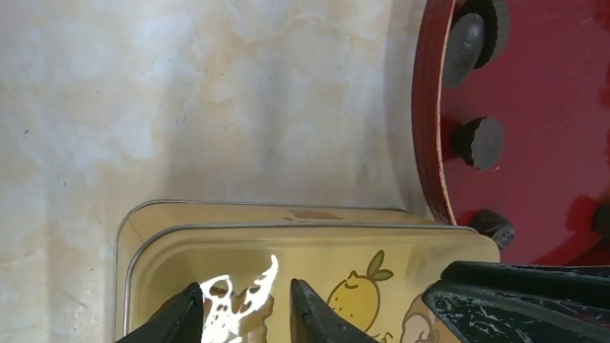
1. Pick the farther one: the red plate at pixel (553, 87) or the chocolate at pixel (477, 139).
The red plate, it's more distant.
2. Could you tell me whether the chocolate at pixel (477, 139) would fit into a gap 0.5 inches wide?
no
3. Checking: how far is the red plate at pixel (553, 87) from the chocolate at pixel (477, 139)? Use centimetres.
I get 9.3 centimetres.
